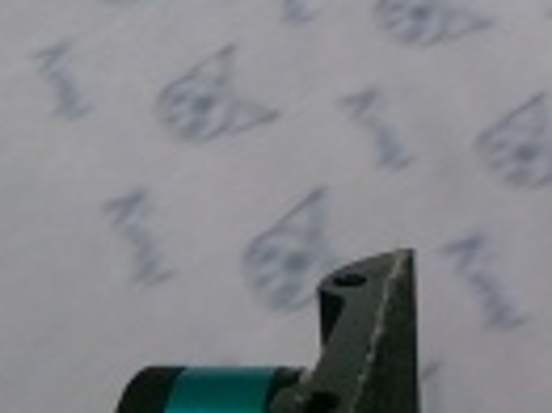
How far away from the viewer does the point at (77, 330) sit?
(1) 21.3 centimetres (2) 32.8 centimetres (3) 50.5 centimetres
1
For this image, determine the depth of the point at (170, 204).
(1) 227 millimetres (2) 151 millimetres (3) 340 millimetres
1
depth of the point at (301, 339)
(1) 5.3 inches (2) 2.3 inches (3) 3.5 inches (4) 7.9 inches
4
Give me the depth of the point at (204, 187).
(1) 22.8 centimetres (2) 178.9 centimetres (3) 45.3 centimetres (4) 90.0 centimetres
1
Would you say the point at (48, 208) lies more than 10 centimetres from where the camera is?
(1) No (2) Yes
2
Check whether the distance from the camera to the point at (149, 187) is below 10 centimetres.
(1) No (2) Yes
1
